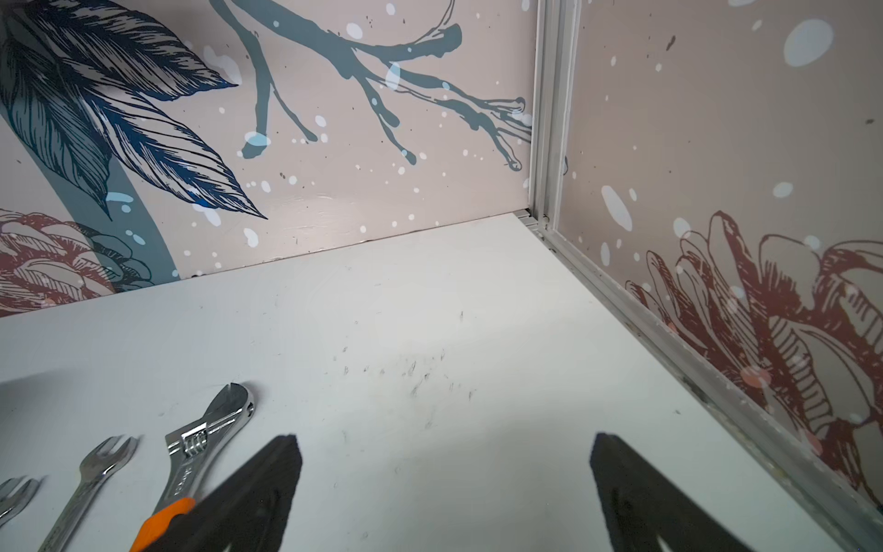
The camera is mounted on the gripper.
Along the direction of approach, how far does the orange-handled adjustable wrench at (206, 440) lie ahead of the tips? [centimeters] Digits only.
8.6
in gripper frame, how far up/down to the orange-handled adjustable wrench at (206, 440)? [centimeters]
11.2 down
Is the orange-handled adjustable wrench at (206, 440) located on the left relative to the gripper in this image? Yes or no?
Yes
